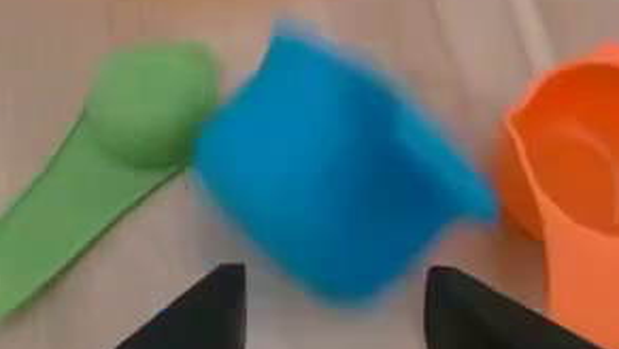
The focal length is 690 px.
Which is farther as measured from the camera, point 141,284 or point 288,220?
point 141,284

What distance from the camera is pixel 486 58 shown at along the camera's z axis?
304mm

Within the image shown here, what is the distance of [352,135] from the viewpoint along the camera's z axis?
0.201m

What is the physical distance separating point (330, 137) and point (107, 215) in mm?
100

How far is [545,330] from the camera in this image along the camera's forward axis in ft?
0.270

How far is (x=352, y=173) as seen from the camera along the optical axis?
203mm

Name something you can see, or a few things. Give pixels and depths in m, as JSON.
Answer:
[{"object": "light blue plastic measuring cup", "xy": [322, 192], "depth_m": 0.205}]

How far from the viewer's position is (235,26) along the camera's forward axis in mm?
292

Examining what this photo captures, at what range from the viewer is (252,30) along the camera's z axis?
0.293m

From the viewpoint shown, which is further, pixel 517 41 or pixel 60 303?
pixel 517 41

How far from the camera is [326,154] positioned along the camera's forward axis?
0.667ft

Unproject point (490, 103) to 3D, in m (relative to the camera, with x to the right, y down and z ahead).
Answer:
(0.075, -0.030, 0.296)

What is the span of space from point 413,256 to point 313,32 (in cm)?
12.1

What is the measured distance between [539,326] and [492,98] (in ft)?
0.740

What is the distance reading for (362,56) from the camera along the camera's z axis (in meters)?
0.296

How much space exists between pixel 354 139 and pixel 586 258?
0.094m

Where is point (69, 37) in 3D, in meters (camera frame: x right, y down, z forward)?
(-0.099, -0.057, 0.280)

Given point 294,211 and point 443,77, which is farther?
point 443,77
